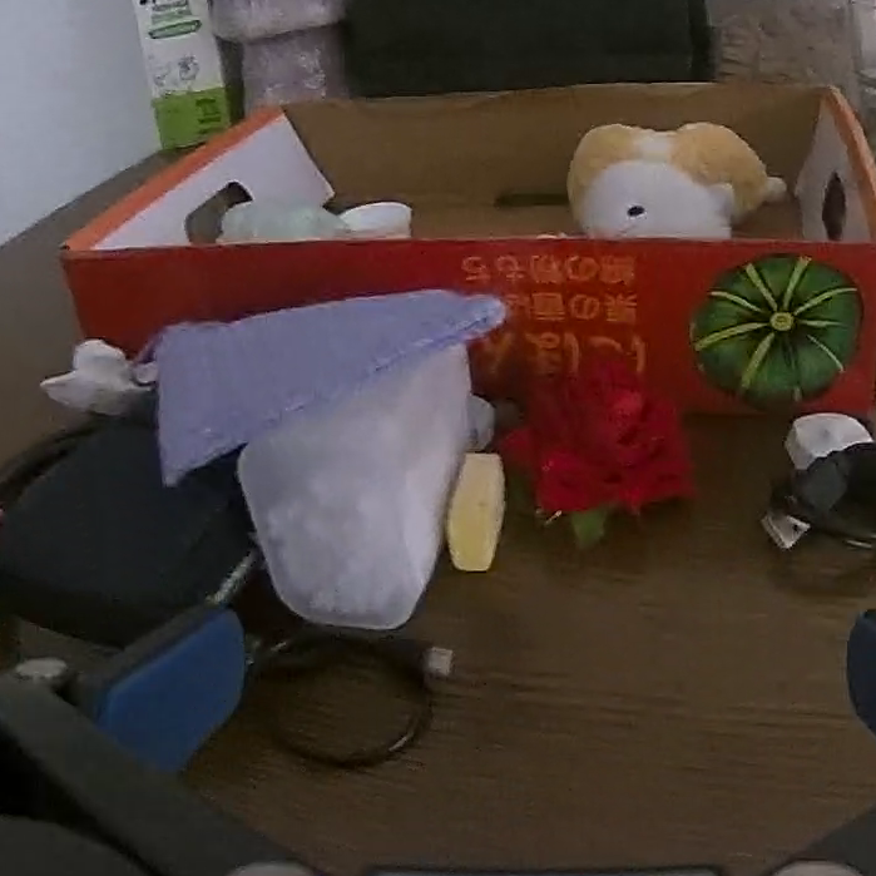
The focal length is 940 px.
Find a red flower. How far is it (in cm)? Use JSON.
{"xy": [604, 449], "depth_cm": 28.4}
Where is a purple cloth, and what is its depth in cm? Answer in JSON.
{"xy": [310, 374], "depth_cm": 23.8}
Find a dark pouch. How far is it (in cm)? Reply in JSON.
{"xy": [109, 543], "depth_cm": 22.7}
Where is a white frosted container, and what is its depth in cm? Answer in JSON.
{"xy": [360, 505], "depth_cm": 23.7}
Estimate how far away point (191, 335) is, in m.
0.298
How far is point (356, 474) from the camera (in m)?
0.235
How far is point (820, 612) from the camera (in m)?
0.254
